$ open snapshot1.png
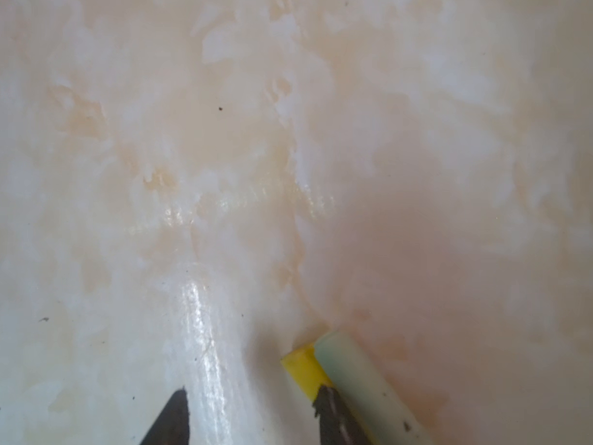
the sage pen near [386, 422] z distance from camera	10.2 cm
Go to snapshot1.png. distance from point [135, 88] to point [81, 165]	4.0 cm
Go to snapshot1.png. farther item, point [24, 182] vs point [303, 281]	point [24, 182]
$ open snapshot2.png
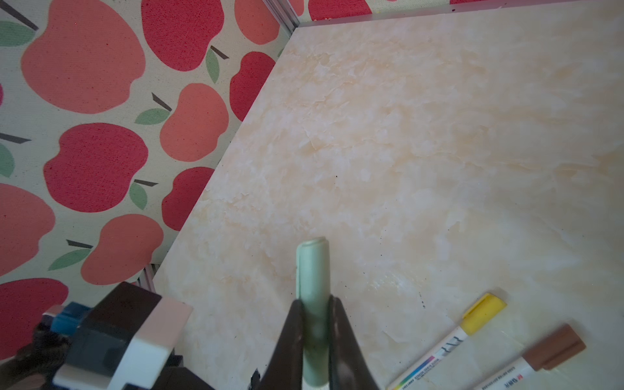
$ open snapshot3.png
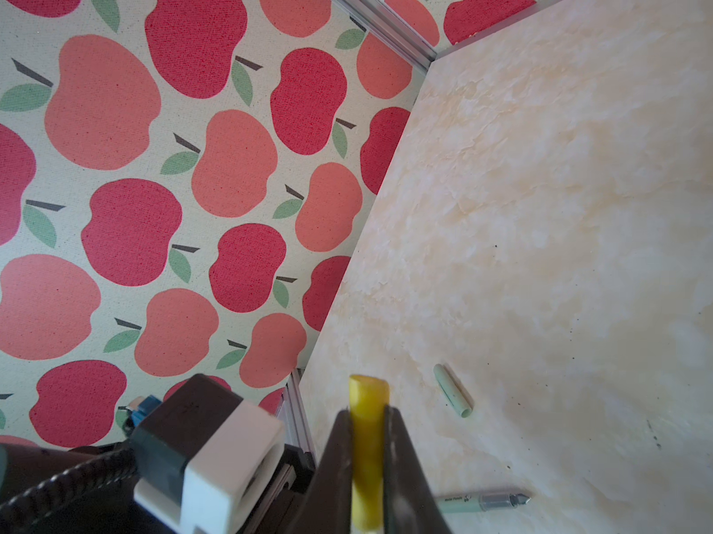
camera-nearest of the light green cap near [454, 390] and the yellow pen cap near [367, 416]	the yellow pen cap
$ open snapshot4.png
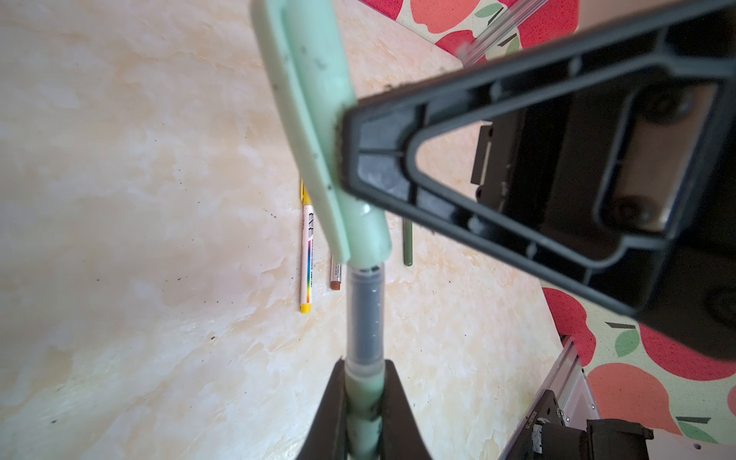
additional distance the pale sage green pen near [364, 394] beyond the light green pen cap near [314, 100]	2.2 cm
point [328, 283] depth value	26.7 cm
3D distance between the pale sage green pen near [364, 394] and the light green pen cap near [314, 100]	7.1 cm
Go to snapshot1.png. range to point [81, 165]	13.2 cm
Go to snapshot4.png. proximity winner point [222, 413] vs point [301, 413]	point [222, 413]
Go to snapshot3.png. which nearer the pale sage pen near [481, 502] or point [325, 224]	the pale sage pen near [481, 502]
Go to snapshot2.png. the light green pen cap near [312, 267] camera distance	8.8 cm
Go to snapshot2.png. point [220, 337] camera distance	36.3 cm
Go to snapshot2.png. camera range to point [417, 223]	25.8 cm
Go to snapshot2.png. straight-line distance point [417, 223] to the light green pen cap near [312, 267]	20.9 cm
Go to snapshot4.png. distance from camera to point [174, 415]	17.0 cm
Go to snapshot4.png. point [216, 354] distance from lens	19.3 cm
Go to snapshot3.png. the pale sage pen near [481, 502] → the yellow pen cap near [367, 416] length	24.8 cm
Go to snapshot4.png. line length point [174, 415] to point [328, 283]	14.5 cm
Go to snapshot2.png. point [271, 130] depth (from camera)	47.8 cm
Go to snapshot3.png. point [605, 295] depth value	22.5 cm
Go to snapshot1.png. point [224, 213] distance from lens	12.1 cm
